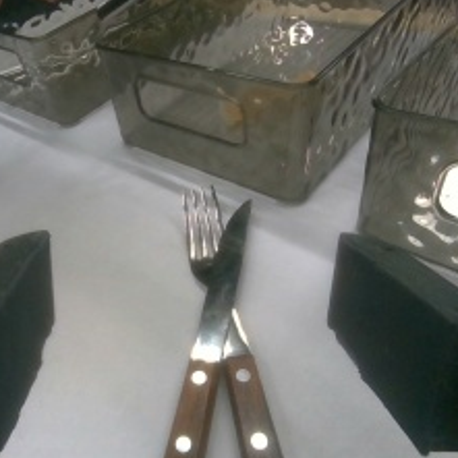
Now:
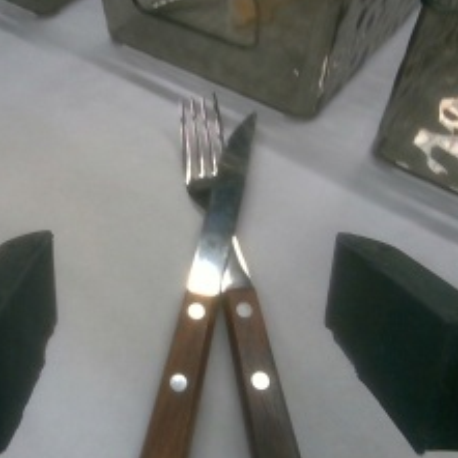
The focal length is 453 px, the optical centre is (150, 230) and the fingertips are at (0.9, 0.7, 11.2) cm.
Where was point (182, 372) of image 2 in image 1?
[186, 434]
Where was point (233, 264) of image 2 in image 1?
[232, 334]
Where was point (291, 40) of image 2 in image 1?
[275, 138]
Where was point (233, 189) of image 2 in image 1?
[230, 266]
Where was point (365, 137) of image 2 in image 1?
[351, 216]
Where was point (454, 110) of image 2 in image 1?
[422, 190]
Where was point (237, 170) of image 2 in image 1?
[235, 250]
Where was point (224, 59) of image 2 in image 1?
[221, 155]
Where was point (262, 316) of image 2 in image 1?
[259, 380]
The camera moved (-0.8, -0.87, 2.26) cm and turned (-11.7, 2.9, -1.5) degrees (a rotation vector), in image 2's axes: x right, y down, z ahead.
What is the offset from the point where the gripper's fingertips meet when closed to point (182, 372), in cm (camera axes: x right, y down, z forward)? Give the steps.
Match in image 1: (186, 434)
Lens distortion: small
With the camera's turn undone = (186, 434) rotated by (11.7, -2.9, 1.5) degrees = (157, 331)
Parallax in y = 331 − 372 = -41 px
Pixels from centre = 331 − 230 = 101 px
Depth = (focal length × move down − pixels from centre × move ahead) ÷ parallax = (453 × (-0.87) − 101 × 2.26) ÷ (-41) = (-394.11 − 228.26) ÷ (-41) = -622.37 ÷ (-41) = 15.2 cm
Right of the camera = (x − centre x) × depth ÷ focal length = (182 − 150) × 15.2 ÷ 453 = 1.1 cm
Down from the camera = (y − centre y) × depth ÷ focal length = (372 − 230) × 15.2 ÷ 453 = 4.8 cm
From the fingertips = (right, down, depth) − fingertips = (1.1, 4.8, 15.2) − (0.9, 0.7, 11.2) = (0.2, 4.1, 4.0) cm
Would closing now pinch that exact spot? no
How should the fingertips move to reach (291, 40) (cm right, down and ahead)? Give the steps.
Match in image 1: (275, 138)
Lens distortion: small
With the camera's turn undone = (275, 138) rotated by (11.7, -2.9, 1.5) degrees = (262, 41)
Parallax in x = 262 − 291 = -29 px
Pixels from centre = 262 − 150 = 112 px
Depth = (focal length × move right − pixels from centre × move ahead) ÷ parallax = (453 × (-0.8) − 112 × 2.26) ÷ (-29) = (-362.4 − 253.12) ÷ (-29) = -615.52 ÷ (-29) = 21.2 cm
Right of the camera = (x − centre x) × depth ÷ focal length = (291 − 150) × 21.2 ÷ 453 = 6.6 cm
Down from the camera = (y − centre y) × depth ÷ focal length = (40 − 230) × 21.2 ÷ 453 = -8.9 cm
From the fingertips = (right, down, depth) − fingertips = (6.6, -8.9, 21.2) − (0.9, 0.7, 11.2) = (5.7, -9.6, 10.0) cm
Would closing now pinch that exact spot? no
